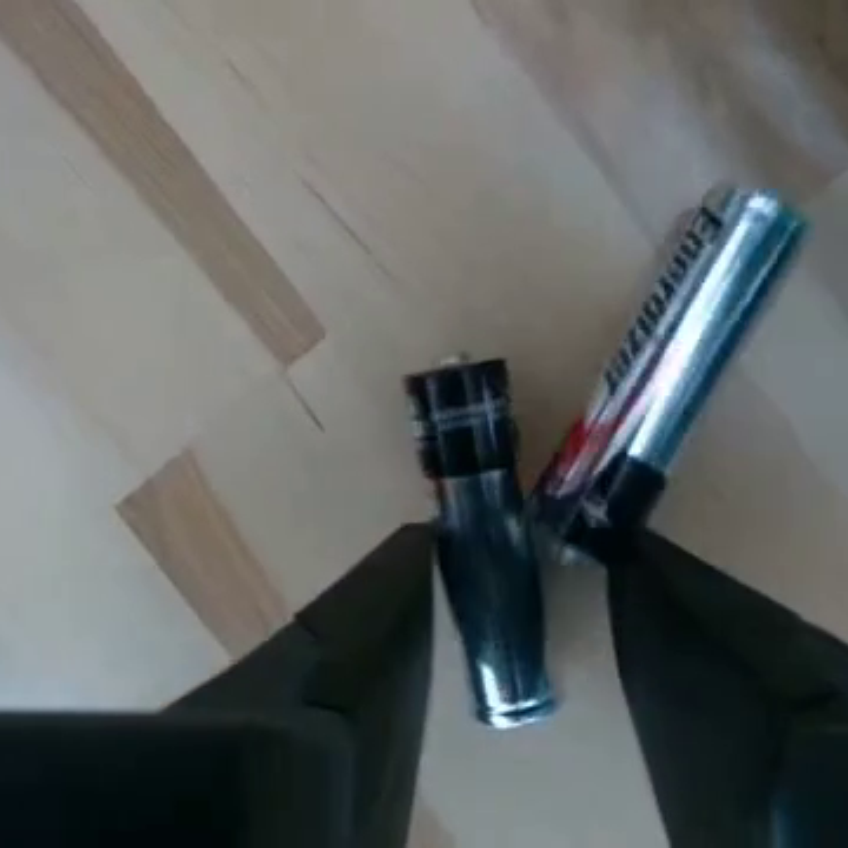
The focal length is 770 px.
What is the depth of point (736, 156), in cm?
10.2
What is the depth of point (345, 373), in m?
0.113
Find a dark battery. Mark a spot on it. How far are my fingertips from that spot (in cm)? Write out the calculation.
Where the fingertips would meet: pixel (518, 560), depth ≈ 10.9 cm
Dark battery: pixel (477, 531), depth ≈ 10.0 cm
Forward = object depth - fingertip depth = 10.0 - 10.9 = -0.9 cm
Right of the fingertips ≈ -0.6 cm
Down from the fingertips ≈ -0.5 cm
Total distance = sqrt(forward^2 + right^2 + down^2) = sqrt((-0.9)^2 + (-0.6)^2 + (-0.5)^2) = 1.2 cm
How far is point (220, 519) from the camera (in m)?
0.118
